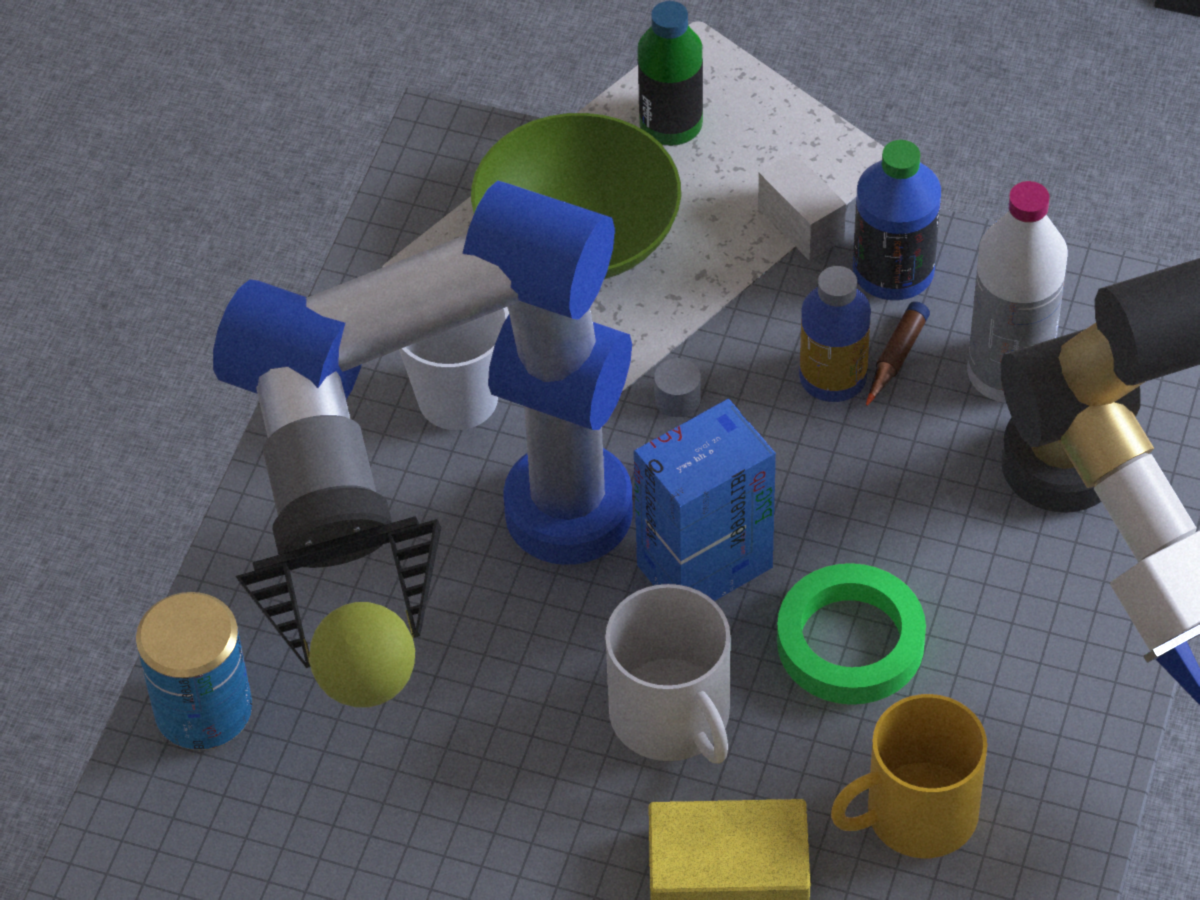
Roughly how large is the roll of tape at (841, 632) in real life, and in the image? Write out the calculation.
True size ≈ 11.1 cm
Endpoints: (777, 627), (924, 640)
Size in the image = √((924 - 777)² + (640 - 627)²) = 148 px
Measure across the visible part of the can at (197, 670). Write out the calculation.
True size ≈ 7.3 cm
Endpoints: (146, 683), (243, 659)
Size in the image = √((243 - 146)² + (683 - 659)²) = 100 px
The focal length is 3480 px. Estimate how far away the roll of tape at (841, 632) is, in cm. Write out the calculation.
Depth = focal length × true size / size in the image = 3480 × 11.1 / 148 = 261.0 cm
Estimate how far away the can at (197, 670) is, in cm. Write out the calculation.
Depth = focal length × true size / size in the image = 3480 × 7.3 / 100 = 254.0 cm
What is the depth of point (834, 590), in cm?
265.1
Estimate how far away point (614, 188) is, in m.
2.90
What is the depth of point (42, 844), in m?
3.58
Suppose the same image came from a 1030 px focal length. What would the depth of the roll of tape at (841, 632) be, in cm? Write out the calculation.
Depth = focal length × true size / size in the image = 1030 × 11.1 / 148 = 77.2 cm
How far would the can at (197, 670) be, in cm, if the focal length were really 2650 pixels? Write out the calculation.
Depth = focal length × true size / size in the image = 2650 × 7.3 / 100 = 193.4 cm
